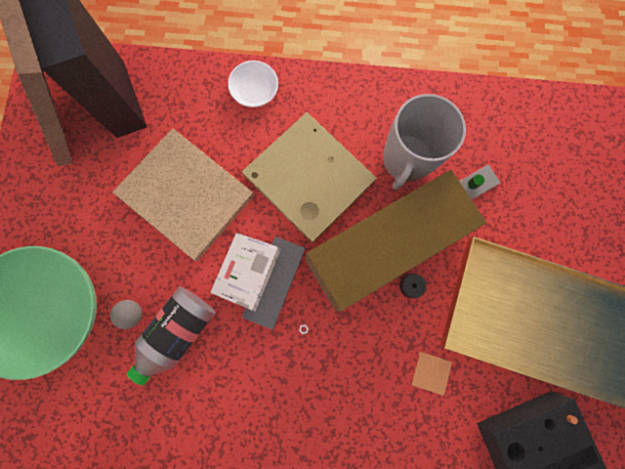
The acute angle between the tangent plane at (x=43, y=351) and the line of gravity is 57 degrees.
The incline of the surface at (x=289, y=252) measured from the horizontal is 0 degrees.
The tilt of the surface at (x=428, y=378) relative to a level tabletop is 0 degrees.
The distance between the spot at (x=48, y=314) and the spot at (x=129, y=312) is 14.1 cm.
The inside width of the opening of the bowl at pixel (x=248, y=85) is 8.0 cm.
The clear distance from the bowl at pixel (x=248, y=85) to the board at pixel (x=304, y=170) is 5.7 cm.
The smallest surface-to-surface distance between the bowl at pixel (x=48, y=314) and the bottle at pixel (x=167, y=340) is 6.4 cm.
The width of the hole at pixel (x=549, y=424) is 1.5 cm.
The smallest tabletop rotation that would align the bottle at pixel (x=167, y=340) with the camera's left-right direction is 54 degrees.
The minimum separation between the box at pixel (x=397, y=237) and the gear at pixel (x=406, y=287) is 1.0 cm.
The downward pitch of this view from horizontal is 80 degrees.
